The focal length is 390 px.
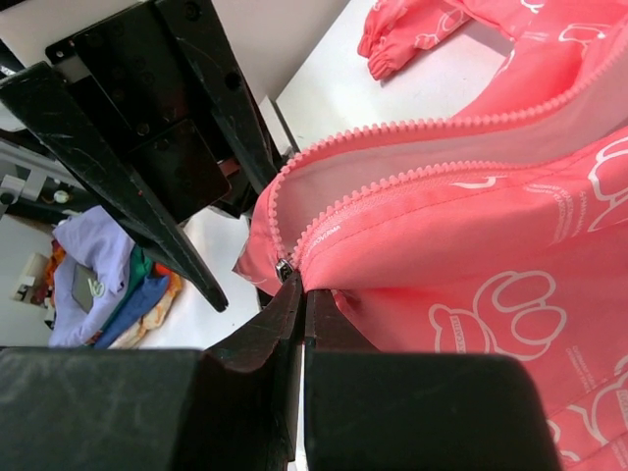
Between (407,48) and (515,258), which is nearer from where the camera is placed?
(515,258)

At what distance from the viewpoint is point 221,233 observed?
666 millimetres

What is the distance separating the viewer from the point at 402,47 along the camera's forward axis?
44.3cm

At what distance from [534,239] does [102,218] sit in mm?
782

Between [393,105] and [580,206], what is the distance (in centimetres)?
33.7

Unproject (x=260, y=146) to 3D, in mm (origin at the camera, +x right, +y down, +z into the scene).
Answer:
(-28, -39, 173)

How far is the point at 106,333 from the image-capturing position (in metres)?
0.716

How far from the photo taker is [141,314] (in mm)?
693

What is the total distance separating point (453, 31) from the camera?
418 mm

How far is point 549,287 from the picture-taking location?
160mm

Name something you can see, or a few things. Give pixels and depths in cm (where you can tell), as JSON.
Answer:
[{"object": "small metal slider", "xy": [283, 268], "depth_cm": 15.4}, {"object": "zipper teeth", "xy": [411, 173]}]

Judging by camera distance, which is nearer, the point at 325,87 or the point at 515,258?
the point at 515,258

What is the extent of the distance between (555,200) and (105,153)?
0.175 m

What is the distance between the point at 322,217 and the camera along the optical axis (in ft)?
0.473

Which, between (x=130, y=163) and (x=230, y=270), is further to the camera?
(x=230, y=270)

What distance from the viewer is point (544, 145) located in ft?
0.551

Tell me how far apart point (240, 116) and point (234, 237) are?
1.538 feet

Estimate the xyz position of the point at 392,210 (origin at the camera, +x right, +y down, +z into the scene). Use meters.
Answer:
(0.025, -0.008, 0.138)
